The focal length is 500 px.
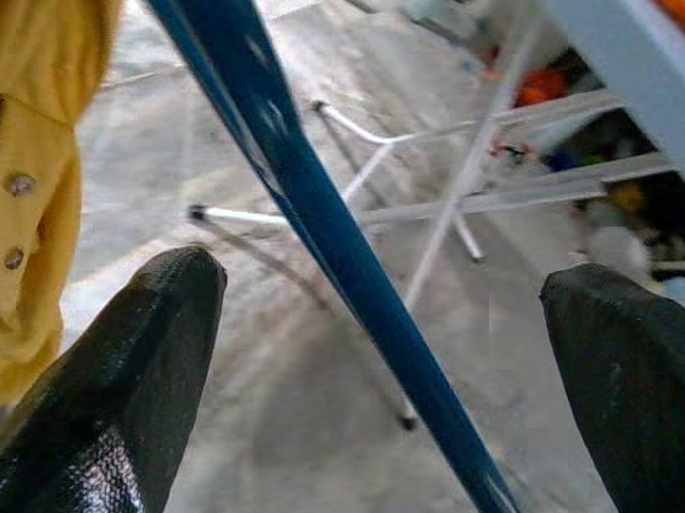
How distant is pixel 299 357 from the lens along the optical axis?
0.92m

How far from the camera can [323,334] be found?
0.97 metres

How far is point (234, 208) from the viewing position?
0.98 meters

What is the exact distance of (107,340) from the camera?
0.06 m

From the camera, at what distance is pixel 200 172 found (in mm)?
974

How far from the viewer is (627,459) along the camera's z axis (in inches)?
2.90

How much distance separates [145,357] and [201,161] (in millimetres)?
978

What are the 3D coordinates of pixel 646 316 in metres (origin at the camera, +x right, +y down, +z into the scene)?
(0.045, 0.009, 0.074)

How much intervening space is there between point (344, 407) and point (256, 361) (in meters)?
0.19

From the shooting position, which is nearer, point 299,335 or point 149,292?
point 149,292

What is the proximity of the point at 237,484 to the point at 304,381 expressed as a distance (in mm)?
208

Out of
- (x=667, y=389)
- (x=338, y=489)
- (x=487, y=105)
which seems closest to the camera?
(x=667, y=389)

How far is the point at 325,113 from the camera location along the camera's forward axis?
1226mm

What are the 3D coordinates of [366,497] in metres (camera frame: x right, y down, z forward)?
(0.042, 0.425, 0.869)

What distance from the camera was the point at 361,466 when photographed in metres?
0.89

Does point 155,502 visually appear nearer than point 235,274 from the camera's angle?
Yes

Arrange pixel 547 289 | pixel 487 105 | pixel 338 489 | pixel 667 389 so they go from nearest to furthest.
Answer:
1. pixel 667 389
2. pixel 547 289
3. pixel 487 105
4. pixel 338 489

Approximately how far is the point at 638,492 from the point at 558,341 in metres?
0.03

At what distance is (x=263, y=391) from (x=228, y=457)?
0.12 m

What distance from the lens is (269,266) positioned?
38.07 inches

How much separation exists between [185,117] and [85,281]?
1.341ft

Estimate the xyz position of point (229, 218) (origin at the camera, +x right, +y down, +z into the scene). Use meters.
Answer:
(-0.208, -0.070, 0.916)

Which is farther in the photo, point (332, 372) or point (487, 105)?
point (332, 372)
